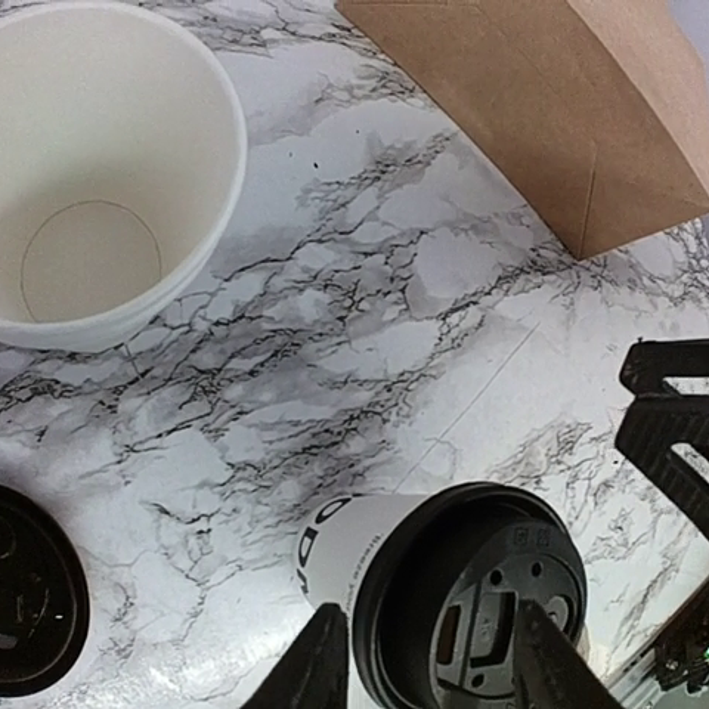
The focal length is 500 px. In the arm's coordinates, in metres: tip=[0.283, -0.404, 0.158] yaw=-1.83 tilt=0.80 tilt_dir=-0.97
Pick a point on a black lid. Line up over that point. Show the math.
Black lid: pixel (14, 576)
Going straight down, the gripper lands at: (253, 519)
Gap right in the picture ≈ -0.113 m
Gap up in the picture ≈ -0.025 m
Picture right, in the arm's axes = (cos(yaw), sin(yaw)) = (cos(-1.83), sin(-1.83)) = (-0.256, -0.967)
Picture up, in the arm's axes = (-sin(yaw), cos(yaw)) = (0.967, -0.256)
Move = gap right × picture right + gap up × picture up = -0.113 × (-0.256, -0.967) + (-0.025) × (0.967, -0.256) = (0.005, 0.116) m
New position = tip + move = (0.283, -0.404) + (0.005, 0.116) = (0.288, -0.288) m
Distance to move = √(0.005² + 0.116²) = 0.116 m
Lined up before the move (within 0.02 m)? 0.116 ≥ 0.02, so no
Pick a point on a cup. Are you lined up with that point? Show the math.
Cup: pixel (96, 124)
Going straight down, the gripper lands at: (253, 519)
Gap right in the picture ≈ -0.080 m
Gap up in the picture ≈ 0.135 m
Picture right, in the arm's axes = (cos(yaw), sin(yaw)) = (cos(-1.83), sin(-1.83)) = (-0.256, -0.967)
Picture up, in the arm's axes = (-sin(yaw), cos(yaw)) = (0.967, -0.256)
Move = gap right × picture right + gap up × picture up = -0.080 × (-0.256, -0.967) + 0.135 × (0.967, -0.256) = (0.151, 0.043) m
New position = tip + move = (0.283, -0.404) + (0.151, 0.043) = (0.434, -0.361) m
Distance to move = √(0.151² + 0.043²) = 0.157 m
Lined up (within 0.02 m)? 0.157 ≥ 0.02, so no
